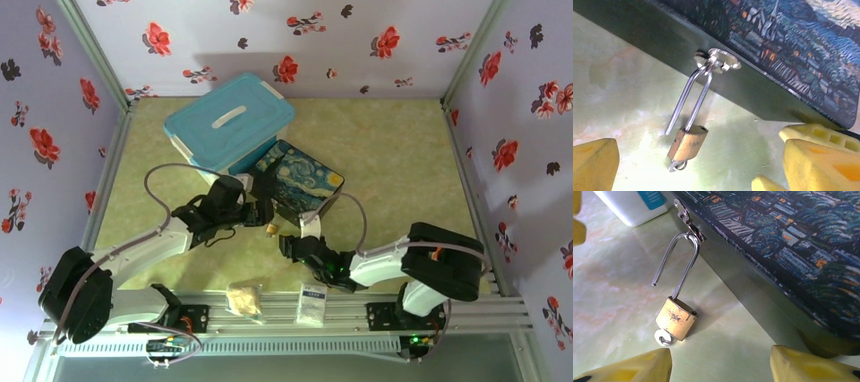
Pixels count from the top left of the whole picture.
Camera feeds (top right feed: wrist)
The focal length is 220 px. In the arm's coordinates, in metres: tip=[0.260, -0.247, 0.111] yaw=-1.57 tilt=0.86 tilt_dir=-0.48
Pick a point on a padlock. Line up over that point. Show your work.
Padlock: pixel (686, 143)
Going straight down, the gripper lands at: (644, 126)
Error right in the picture ≈ 0.027 m
Error up in the picture ≈ -0.011 m
Picture right, in the arm's axes = (cos(yaw), sin(yaw)) = (cos(-1.57), sin(-1.57)) = (0.001, -1.000)
Picture up, in the arm's axes = (-sin(yaw), cos(yaw)) = (1.000, 0.001)
Move = error right × picture right + error up × picture up = 0.027 × (0.001, -1.000) + (-0.011) × (1.000, 0.001) = (-0.011, -0.027) m
Target = tip + move = (0.260, -0.247) + (-0.011, -0.027) = (0.249, -0.274) m
Distance to move = √((-0.011)² + (-0.027)²) = 0.029 m
Already lined up (within 0.02 m)? 0.029 ≥ 0.02, so no
